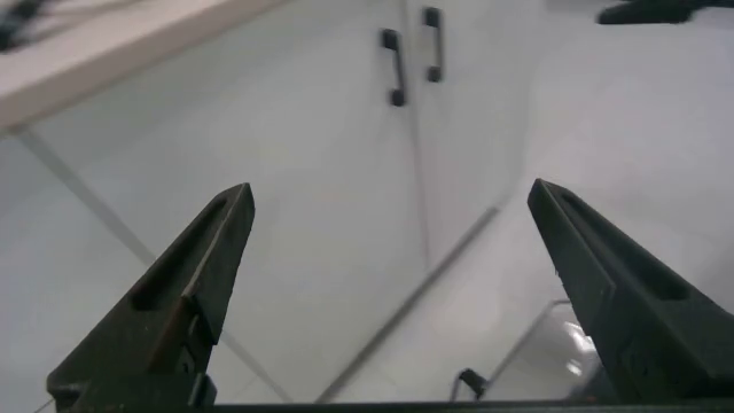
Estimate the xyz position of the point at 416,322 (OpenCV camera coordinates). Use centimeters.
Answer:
(12.2, 27.2, 92.5)

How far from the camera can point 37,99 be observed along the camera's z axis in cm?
24.5

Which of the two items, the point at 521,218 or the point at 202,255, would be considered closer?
the point at 202,255

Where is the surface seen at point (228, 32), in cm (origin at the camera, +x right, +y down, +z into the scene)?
(-11.9, -15.4, 32.0)

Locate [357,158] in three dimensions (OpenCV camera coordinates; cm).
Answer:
(-1.4, -7.4, 51.8)

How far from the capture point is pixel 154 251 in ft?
1.177

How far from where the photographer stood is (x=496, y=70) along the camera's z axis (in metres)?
0.696

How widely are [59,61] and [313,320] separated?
1.544 ft

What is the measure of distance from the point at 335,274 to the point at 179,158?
1.062 feet

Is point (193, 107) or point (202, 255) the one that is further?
point (193, 107)

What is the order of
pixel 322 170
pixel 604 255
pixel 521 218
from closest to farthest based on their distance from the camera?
pixel 604 255 → pixel 322 170 → pixel 521 218

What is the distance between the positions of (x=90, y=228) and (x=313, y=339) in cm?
40.6

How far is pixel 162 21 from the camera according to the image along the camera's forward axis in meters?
0.274

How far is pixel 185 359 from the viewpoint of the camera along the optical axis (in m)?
0.078

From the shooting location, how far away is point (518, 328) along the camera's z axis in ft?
2.905

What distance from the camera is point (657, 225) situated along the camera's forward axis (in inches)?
36.31

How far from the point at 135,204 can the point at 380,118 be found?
31.6cm

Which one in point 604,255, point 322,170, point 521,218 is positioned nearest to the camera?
point 604,255

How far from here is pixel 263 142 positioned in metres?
0.396

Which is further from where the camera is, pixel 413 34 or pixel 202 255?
pixel 413 34

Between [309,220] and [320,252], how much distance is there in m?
0.067

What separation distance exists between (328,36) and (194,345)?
0.383m

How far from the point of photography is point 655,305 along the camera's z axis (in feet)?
0.246
